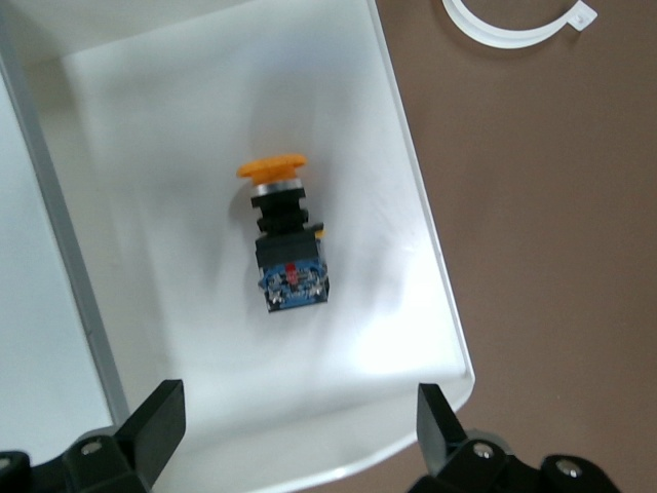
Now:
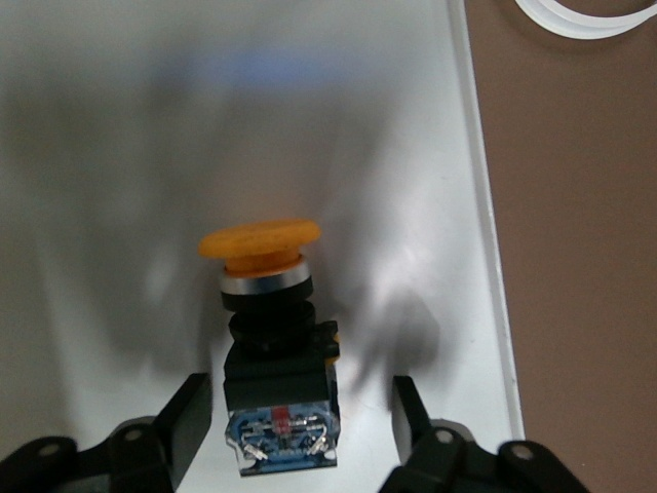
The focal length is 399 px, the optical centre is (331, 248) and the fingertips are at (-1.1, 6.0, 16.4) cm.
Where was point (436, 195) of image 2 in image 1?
[379, 142]
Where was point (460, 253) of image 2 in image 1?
[398, 178]
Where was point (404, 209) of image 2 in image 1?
[360, 152]
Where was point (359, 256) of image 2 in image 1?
[335, 183]
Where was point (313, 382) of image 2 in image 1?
[308, 247]
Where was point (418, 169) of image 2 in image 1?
[366, 126]
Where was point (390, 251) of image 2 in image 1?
[353, 179]
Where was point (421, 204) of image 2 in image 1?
[370, 148]
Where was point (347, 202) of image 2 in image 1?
[324, 149]
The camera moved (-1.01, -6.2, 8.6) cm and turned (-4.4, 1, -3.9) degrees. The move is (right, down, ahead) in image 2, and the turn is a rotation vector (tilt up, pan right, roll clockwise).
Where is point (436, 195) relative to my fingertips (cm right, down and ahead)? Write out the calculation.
Match in image 1: (379, 142)
Lens distortion: small
Without the rotation = (379, 142) rotated by (4.4, -1, 3.9) degrees = (381, 112)
Shift in y = 112 - 195 = -83 px
Pixels from centre = 112 - 248 = -136 px
Depth = (focal length * move down - pixels from centre * move ahead) / shift = (399 * (-6.2) - (-136) * 8.6) / (-83) = (-2473.8 - (-1169.6)) / (-83) = -1304.2 / (-83) = 15.7 cm
Right of the camera = (x - centre x) * depth / focal length = (436 - 331) * 15.7 / 399 = 4.1 cm
Down from the camera = (y - centre y) * depth / focal length = (195 - 248) * 15.7 / 399 = -2.1 cm
Offset = (right, down, depth) - fingertips = (4.1, -2.1, 15.7) - (-1.1, 6.0, 16.4) = (5.2, -8.1, -0.7) cm
Would the fingertips close on that exact spot? no
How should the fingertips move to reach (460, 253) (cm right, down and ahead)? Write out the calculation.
Match in image 1: (398, 178)
Lens distortion: small
Without the rotation = (398, 178) rotated by (4.4, -1, 3.9) degrees = (398, 151)
Shift in y = 151 - 253 = -102 px
Pixels from centre = 151 - 248 = -97 px
Depth = (focal length * move down - pixels from centre * move ahead) / shift = (399 * (-6.2) - (-97) * 8.6) / (-102) = (-2473.8 - (-834.2)) / (-102) = -1639.6 / (-102) = 16.1 cm
Right of the camera = (x - centre x) * depth / focal length = (460 - 331) * 16.1 / 399 = 5.2 cm
Down from the camera = (y - centre y) * depth / focal length = (253 - 248) * 16.1 / 399 = 0.2 cm
Offset = (right, down, depth) - fingertips = (5.2, 0.2, 16.1) - (-1.1, 6.0, 16.4) = (6.3, -5.8, -0.3) cm
Would the fingertips close on that exact spot? no
